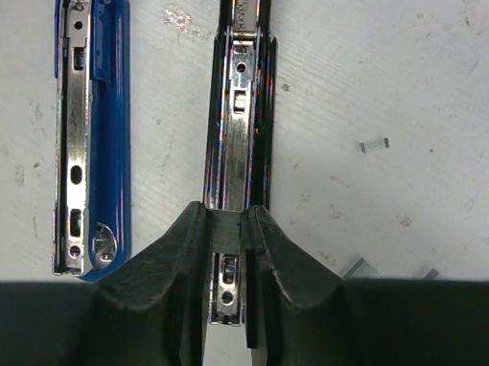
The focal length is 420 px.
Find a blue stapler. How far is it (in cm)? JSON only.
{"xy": [85, 124], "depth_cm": 19.7}
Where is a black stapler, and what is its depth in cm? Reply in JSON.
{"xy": [241, 124], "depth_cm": 19.3}
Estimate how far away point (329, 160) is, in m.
0.218
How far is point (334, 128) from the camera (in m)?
0.216
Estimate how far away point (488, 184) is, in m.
0.213
